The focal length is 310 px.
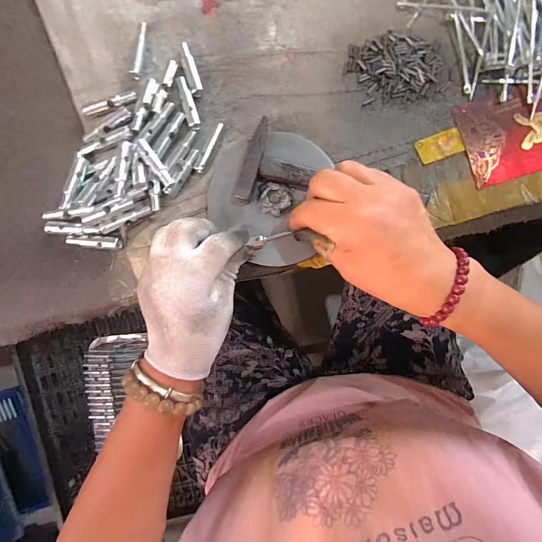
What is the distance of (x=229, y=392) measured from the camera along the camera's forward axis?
46.1 centimetres

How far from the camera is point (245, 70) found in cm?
32.4

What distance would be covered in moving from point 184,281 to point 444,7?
367 millimetres

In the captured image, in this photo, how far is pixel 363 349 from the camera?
0.469 meters

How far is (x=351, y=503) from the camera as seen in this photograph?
0.784ft

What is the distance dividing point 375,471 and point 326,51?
15.60 inches

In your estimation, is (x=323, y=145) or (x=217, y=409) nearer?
(x=323, y=145)

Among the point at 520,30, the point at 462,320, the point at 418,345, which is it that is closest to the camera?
the point at 462,320

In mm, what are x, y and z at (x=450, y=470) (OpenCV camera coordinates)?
(140, 155, 226)

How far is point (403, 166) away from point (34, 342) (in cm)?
74.7

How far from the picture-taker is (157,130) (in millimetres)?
316

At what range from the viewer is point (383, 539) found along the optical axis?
0.209 m

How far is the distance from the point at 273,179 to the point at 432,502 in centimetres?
29.2

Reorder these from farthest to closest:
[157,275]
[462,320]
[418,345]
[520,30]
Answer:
[418,345], [520,30], [157,275], [462,320]

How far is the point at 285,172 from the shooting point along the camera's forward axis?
291mm

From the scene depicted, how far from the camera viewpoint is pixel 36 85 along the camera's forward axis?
1.097ft

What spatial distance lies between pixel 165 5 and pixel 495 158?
1.182ft

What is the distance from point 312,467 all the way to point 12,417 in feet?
3.024

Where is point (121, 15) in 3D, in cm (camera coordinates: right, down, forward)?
(-14.7, -25.2, 33.0)

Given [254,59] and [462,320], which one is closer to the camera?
[462,320]

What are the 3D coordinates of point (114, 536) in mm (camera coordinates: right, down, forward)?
(-142, 243, 282)

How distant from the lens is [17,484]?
82.0 centimetres

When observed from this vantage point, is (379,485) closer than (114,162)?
Yes
